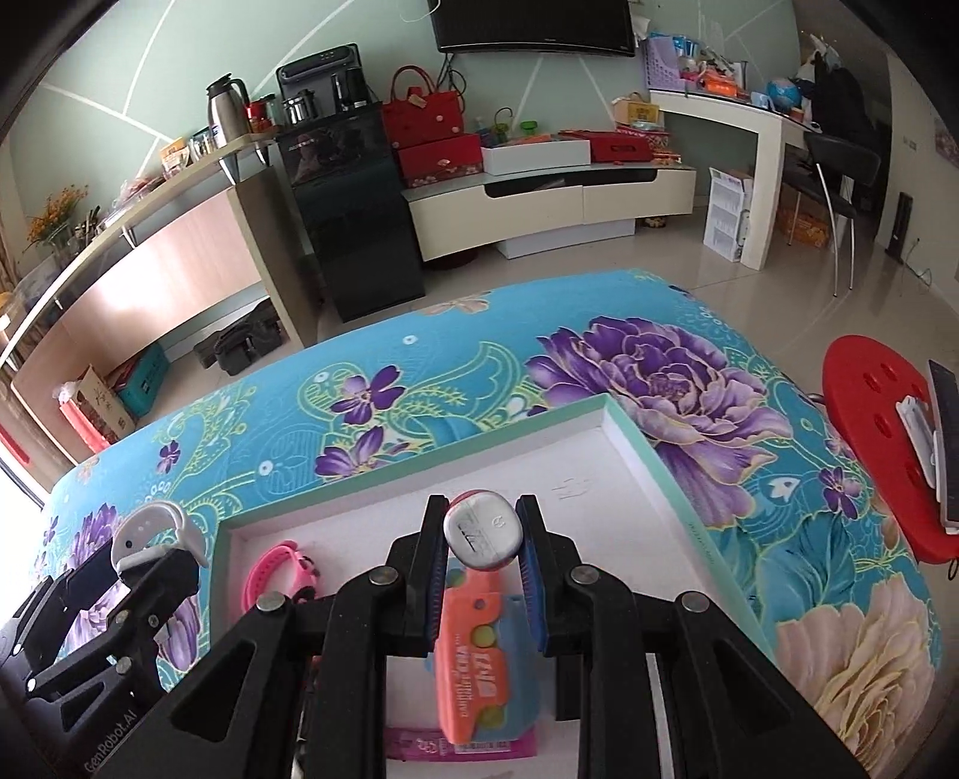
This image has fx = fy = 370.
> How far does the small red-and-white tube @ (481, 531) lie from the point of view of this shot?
9.2cm or so.
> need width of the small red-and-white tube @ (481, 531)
That'd be about 2.0cm.
